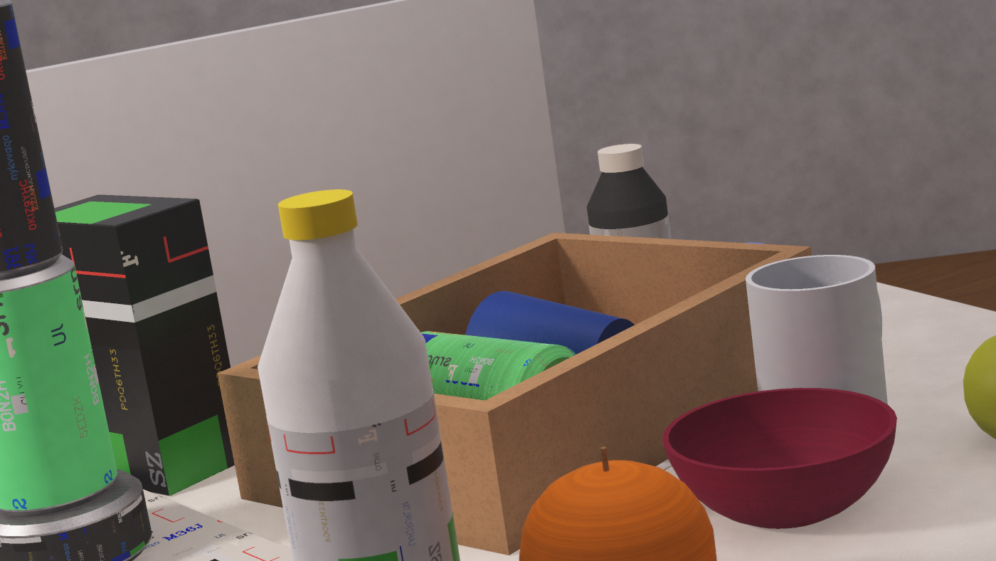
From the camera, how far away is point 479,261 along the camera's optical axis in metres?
1.650

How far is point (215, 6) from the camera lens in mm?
3504

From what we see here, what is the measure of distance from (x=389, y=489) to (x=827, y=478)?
22.9cm

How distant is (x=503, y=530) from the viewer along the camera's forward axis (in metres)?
0.884

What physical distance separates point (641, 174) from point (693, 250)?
10.9 cm

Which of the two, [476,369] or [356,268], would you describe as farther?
[476,369]

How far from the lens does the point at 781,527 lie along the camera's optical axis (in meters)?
0.867

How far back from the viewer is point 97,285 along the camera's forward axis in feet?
3.359

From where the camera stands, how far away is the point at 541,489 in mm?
902

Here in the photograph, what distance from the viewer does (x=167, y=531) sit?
0.959m

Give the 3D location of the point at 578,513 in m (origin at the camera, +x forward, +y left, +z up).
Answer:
(0.742, -0.033, -0.096)

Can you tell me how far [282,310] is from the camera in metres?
0.716

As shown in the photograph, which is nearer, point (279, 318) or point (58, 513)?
point (279, 318)

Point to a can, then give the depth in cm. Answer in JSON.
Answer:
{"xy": [49, 397], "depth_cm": 89.2}

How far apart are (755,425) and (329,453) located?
0.995ft

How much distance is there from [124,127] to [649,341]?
0.663 m

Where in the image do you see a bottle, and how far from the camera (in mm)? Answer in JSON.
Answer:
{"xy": [351, 402], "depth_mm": 703}

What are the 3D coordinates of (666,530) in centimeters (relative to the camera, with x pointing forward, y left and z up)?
(73.8, -6.9, -10.2)

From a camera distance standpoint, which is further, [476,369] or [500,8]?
[500,8]
